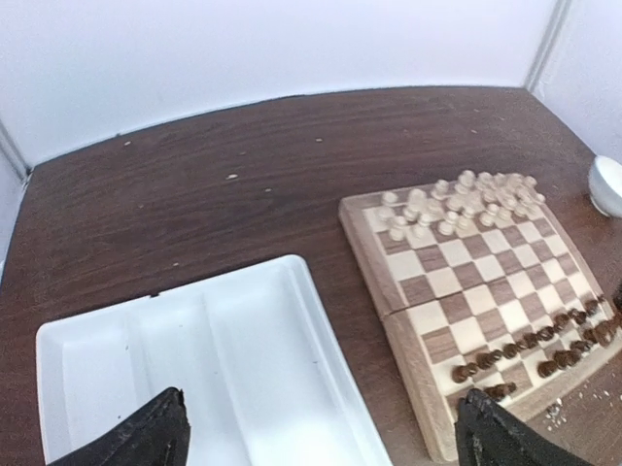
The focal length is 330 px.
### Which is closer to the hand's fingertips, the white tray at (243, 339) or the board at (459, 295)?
The white tray

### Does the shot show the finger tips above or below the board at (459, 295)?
Below

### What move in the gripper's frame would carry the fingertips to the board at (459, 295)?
Right: 13.3 cm, down: 8.3 cm, forward: 18.8 cm

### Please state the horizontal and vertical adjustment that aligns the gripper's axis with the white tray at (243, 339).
Left: 7.3 cm, down: 11.3 cm

